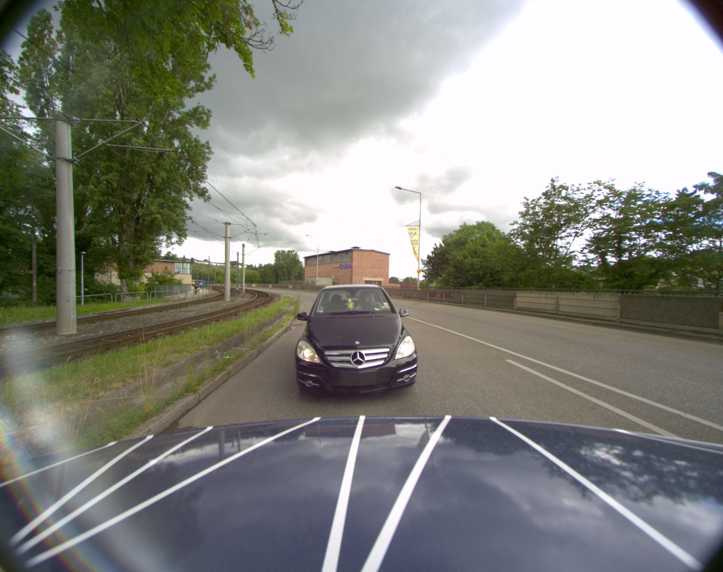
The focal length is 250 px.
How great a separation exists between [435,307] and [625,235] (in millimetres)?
11185

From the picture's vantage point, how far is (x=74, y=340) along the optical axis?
7.90 m

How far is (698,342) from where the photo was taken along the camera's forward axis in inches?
236

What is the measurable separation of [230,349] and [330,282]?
160 ft

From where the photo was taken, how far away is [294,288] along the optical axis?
54387 mm

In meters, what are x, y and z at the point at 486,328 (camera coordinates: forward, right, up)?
(9.34, 4.53, -1.44)

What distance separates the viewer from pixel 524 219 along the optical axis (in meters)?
17.1

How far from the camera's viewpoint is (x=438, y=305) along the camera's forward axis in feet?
58.9

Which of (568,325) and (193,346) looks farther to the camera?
(568,325)

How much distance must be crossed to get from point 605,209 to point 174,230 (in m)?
31.7

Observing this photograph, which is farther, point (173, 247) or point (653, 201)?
point (173, 247)

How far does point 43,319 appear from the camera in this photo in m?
11.2

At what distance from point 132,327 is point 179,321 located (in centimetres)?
205

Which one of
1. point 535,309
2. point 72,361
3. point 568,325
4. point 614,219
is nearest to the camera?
point 72,361

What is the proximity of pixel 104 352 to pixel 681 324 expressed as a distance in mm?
14532

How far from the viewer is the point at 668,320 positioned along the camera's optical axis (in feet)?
22.8

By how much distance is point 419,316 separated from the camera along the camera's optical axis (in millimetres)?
12860

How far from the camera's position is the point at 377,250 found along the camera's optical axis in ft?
188

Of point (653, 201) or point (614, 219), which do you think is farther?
point (614, 219)

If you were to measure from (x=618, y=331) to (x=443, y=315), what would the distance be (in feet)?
21.0

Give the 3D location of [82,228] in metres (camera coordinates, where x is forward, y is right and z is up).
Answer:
(24.31, -26.82, 5.80)

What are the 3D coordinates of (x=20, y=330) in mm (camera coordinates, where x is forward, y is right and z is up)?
(9183, -12372, -1490)

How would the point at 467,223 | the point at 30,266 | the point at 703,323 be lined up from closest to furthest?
the point at 703,323
the point at 30,266
the point at 467,223
